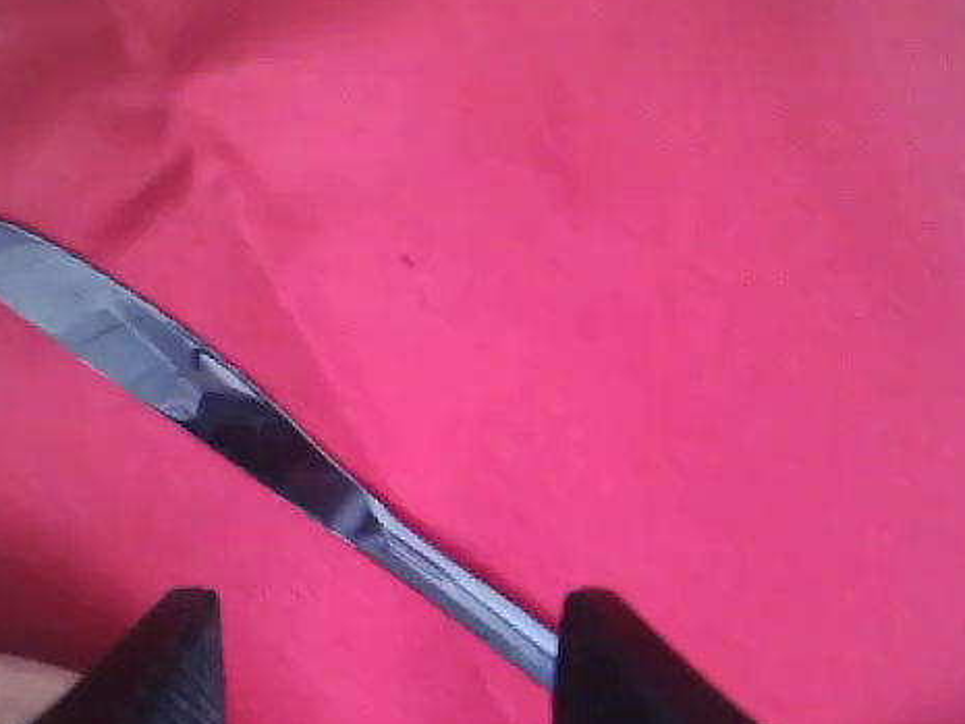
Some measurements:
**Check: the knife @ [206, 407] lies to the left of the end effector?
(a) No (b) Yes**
b

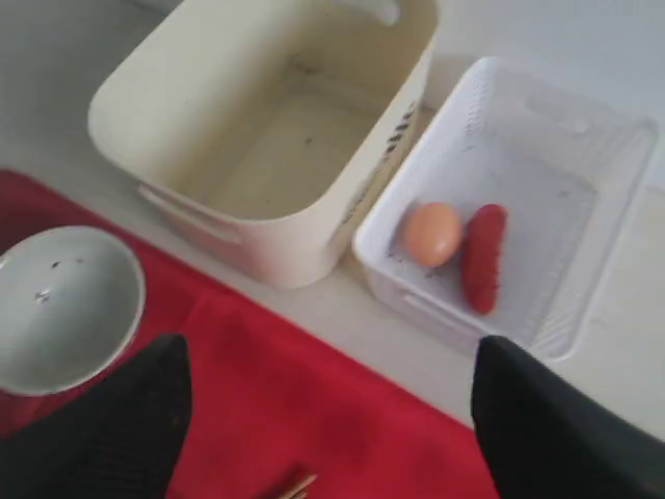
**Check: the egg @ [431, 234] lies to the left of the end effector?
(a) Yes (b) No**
b

